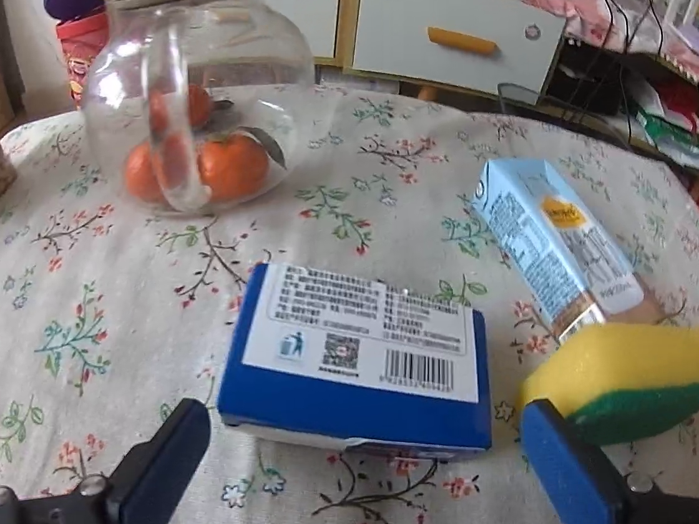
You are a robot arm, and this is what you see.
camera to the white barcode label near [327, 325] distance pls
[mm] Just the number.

126

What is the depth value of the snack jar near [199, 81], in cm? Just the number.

12.7

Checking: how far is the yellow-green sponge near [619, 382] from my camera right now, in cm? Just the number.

9.4

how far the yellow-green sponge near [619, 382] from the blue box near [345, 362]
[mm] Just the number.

86

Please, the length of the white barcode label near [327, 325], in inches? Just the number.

3.1

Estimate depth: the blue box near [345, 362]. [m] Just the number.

0.120

